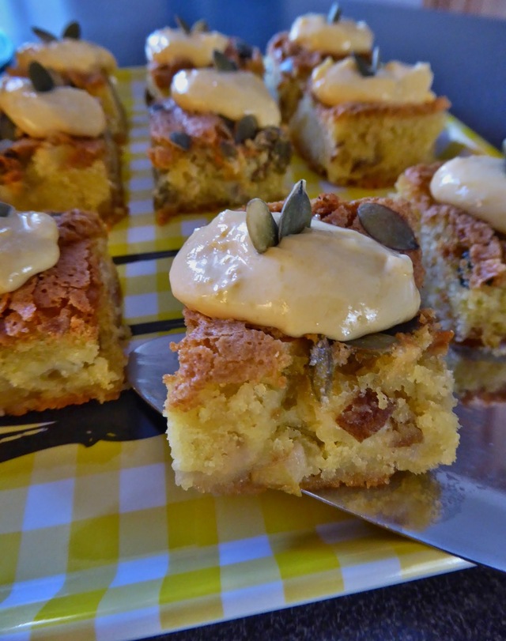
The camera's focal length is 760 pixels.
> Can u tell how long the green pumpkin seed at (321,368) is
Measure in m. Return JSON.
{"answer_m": 0.013}
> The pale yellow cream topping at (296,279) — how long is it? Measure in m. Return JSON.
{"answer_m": 0.051}
